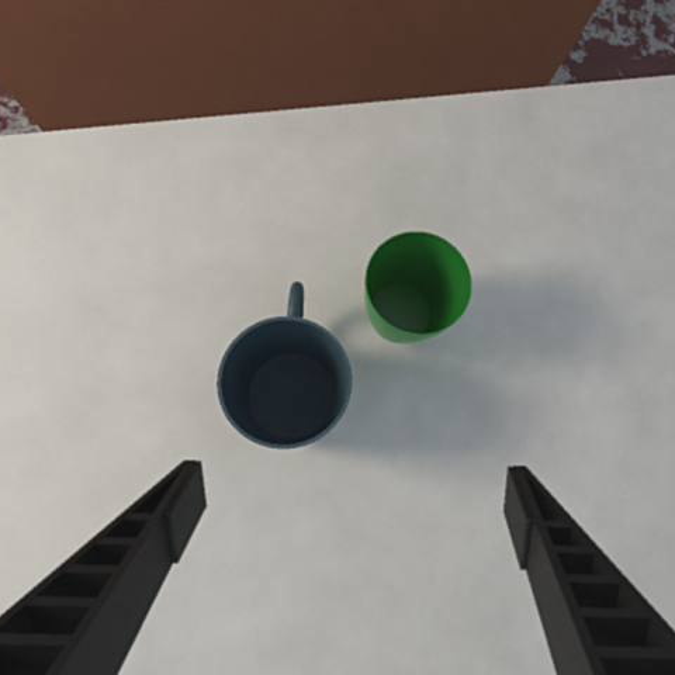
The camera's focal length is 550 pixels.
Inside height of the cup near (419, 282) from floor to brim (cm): 9.8 cm
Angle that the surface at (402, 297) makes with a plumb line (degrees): 90°
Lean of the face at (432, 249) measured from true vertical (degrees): 5°
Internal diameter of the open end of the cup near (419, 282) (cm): 8.1 cm
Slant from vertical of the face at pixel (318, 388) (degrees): 90°
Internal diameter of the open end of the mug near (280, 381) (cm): 8.9 cm
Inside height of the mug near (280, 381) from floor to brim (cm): 10.4 cm
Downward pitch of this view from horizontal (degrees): 78°
